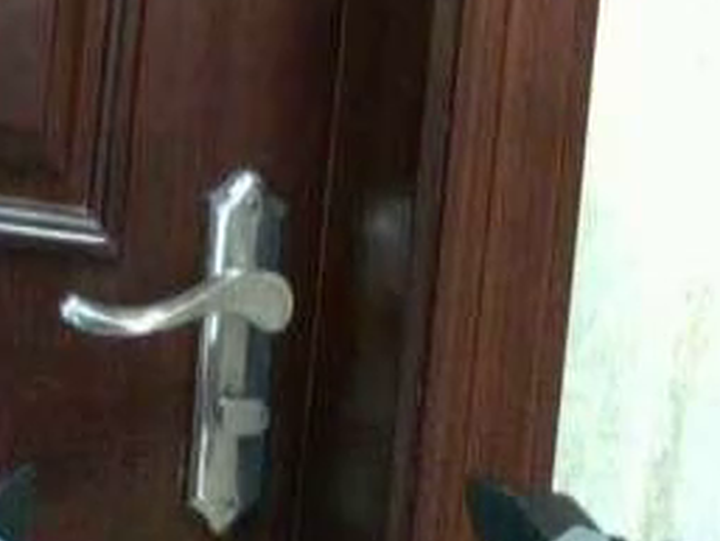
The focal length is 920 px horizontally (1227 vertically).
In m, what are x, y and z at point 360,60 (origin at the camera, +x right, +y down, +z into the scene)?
(-0.002, -0.086, 0.497)

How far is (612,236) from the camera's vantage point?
19.29 inches

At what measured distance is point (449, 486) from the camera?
0.440m

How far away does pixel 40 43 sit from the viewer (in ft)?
1.463

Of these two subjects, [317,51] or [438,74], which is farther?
[317,51]

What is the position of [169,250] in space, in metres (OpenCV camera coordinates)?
(-0.103, -0.008, 0.482)

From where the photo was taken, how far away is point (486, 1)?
439 millimetres

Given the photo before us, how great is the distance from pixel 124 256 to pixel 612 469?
0.263m

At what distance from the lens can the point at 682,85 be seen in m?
0.505

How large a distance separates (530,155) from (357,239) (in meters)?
0.096

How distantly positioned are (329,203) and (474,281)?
0.337 ft

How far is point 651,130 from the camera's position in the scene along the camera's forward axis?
49.8cm

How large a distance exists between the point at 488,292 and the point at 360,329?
0.240 feet

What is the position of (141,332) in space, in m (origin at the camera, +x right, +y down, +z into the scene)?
(-0.105, 0.022, 0.429)

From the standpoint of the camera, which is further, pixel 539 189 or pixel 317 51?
pixel 317 51

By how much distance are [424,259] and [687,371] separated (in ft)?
0.530

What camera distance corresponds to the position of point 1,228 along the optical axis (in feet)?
1.442

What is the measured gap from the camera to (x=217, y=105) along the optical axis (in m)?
0.489

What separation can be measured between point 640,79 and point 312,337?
0.196 m

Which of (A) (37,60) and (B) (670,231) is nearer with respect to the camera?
(A) (37,60)

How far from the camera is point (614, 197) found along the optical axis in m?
0.490
